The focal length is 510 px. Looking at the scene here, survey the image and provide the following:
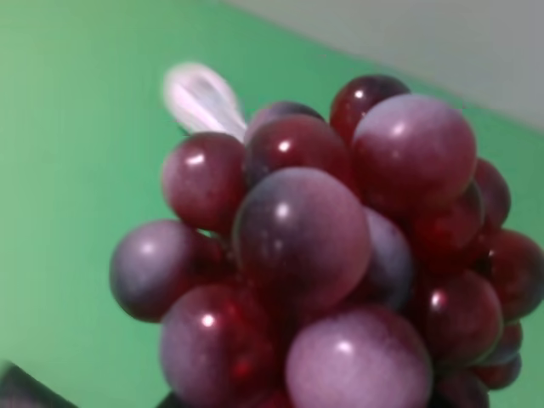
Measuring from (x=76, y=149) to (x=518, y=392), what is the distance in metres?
0.345

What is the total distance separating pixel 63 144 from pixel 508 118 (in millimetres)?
345

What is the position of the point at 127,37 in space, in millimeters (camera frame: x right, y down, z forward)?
(-124, -148, 450)

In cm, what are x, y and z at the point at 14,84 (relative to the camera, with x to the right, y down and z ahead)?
(-21.1, -10.2, 42.9)

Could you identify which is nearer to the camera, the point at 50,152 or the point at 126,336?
the point at 126,336

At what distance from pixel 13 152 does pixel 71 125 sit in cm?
4.8

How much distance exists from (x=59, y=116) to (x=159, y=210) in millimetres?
123

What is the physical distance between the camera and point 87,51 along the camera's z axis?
44.4cm

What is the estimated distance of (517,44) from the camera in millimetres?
358

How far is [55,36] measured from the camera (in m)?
0.454

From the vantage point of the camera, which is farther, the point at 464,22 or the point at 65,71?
the point at 65,71

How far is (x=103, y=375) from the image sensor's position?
315 mm

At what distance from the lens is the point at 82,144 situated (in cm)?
39.7

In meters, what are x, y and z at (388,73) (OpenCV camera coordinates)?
(0.100, -0.112, 0.432)

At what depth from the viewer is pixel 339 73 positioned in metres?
0.424

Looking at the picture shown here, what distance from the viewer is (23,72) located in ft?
1.427

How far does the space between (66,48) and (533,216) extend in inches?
15.57

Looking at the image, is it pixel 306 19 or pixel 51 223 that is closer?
pixel 51 223

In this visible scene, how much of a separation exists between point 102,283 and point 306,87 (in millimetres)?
218

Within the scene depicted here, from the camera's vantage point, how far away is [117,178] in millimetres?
381

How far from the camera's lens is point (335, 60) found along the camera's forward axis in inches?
16.98
